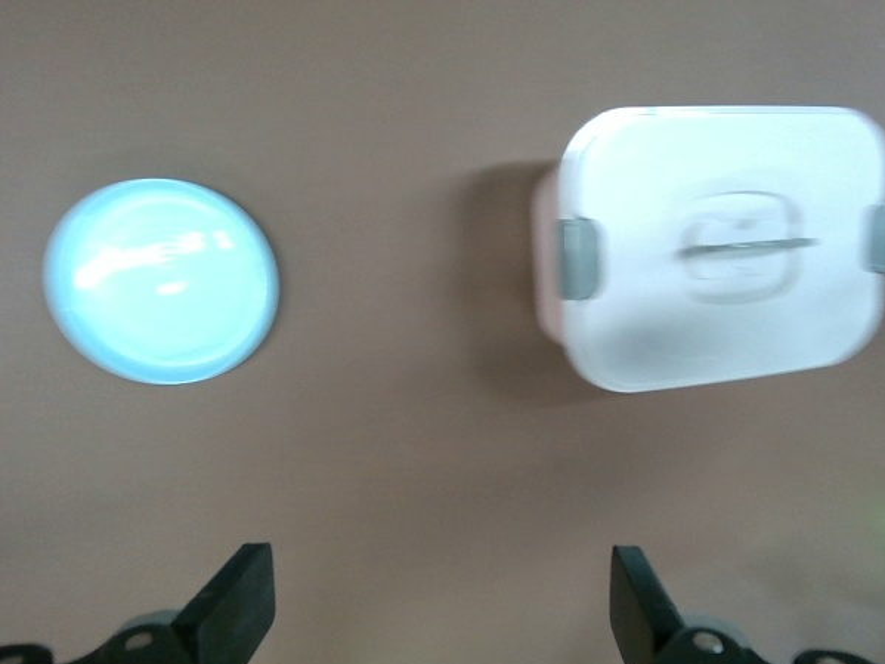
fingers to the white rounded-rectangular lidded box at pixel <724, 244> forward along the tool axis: 35 centimetres
